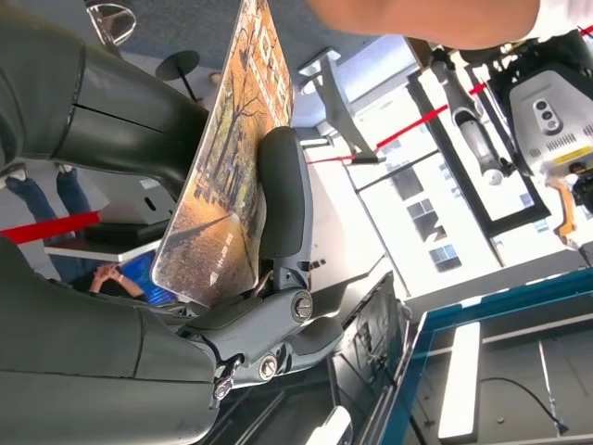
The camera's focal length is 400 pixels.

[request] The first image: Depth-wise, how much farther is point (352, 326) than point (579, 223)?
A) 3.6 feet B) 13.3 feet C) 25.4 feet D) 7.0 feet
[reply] A) 3.6 feet
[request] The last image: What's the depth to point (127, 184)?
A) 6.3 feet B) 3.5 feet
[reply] B) 3.5 feet
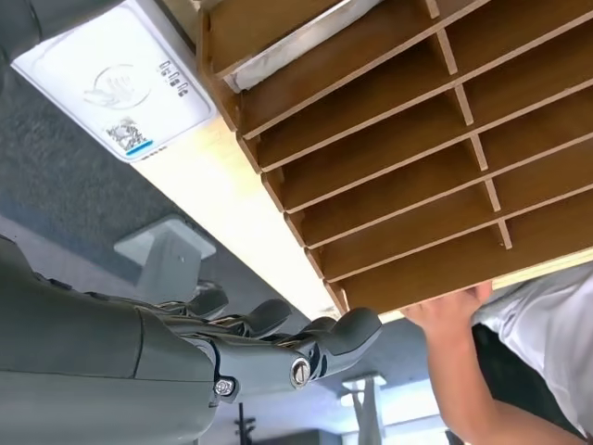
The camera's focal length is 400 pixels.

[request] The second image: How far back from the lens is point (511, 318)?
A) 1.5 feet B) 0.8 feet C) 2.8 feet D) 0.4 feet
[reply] C) 2.8 feet
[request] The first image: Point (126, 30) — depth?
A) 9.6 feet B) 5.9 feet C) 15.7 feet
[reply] B) 5.9 feet
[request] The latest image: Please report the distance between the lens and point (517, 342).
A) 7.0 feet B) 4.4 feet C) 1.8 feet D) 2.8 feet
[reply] D) 2.8 feet
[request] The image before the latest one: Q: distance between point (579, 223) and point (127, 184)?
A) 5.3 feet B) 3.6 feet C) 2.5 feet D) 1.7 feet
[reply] A) 5.3 feet
